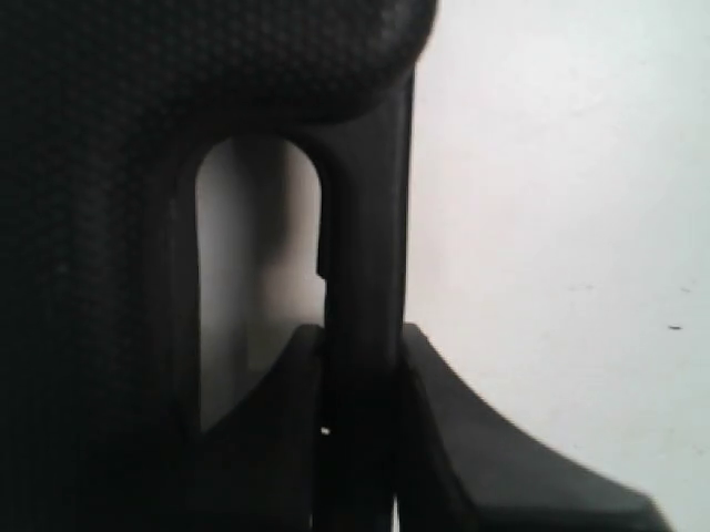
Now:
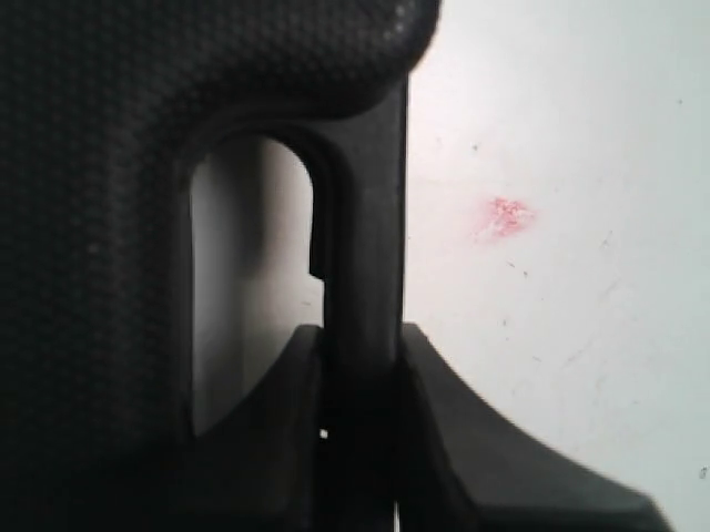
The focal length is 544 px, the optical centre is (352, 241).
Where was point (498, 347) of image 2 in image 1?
out of view
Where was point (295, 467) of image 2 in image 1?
on the gripper
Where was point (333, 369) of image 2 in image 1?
on the gripper
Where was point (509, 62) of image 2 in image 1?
out of view
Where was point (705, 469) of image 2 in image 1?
out of view
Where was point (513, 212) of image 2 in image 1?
out of view
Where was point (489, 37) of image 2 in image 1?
out of view
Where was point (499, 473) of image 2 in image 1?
on the gripper
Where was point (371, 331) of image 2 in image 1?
moved
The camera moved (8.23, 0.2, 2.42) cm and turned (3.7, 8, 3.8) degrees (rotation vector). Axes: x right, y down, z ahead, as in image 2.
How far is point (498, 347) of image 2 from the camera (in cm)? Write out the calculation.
In image 1: out of view, so can't triangulate
Depth by eye ≈ 16.2 cm
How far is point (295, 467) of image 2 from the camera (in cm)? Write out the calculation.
In image 1: it moves with the camera, so can't triangulate
Depth by eye ≈ 6.3 cm
